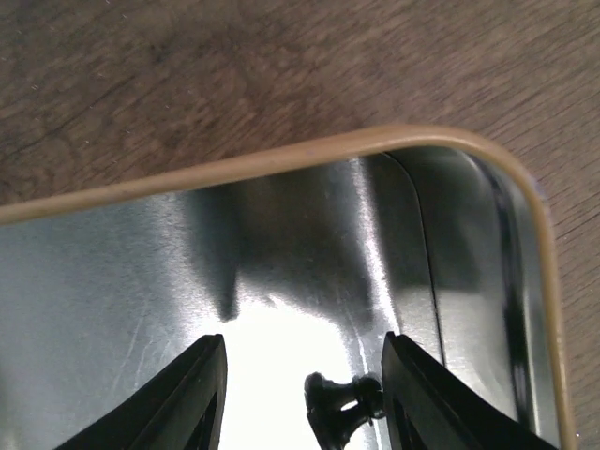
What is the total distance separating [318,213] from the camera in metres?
0.11

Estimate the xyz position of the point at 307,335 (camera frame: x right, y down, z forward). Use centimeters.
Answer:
(0.3, 3.4, 11.3)

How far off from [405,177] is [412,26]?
4.2 cm

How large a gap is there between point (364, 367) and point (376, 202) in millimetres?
52

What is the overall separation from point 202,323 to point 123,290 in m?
0.03

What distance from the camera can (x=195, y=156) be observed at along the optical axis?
10.3cm

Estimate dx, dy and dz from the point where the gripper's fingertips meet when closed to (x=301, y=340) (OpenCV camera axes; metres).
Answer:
(-0.001, 0.001, 0.018)

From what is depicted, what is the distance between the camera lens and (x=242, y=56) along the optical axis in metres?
0.10

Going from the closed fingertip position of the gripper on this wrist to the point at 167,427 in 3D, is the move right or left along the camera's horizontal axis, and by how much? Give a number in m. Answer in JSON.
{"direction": "left", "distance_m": 0.023}

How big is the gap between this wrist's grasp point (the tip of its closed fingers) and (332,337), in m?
0.02

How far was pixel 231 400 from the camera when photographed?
11.5 cm

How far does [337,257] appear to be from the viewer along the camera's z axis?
0.357ft

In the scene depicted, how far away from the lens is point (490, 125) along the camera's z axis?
0.11 m

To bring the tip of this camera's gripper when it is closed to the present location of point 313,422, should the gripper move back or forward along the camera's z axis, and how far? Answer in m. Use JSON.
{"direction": "forward", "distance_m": 0.023}

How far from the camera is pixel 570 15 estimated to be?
0.334 feet

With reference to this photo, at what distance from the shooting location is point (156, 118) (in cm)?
10.1

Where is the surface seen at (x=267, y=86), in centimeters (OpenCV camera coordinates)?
(-0.8, -3.8, 10.1)

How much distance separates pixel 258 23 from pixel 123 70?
3.9 cm

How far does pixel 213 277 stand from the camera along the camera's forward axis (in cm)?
10.8

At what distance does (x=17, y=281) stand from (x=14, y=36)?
67 mm

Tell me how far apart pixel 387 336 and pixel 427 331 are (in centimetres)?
2.6

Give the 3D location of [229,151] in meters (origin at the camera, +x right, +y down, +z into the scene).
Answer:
(-0.020, -0.021, 0.103)
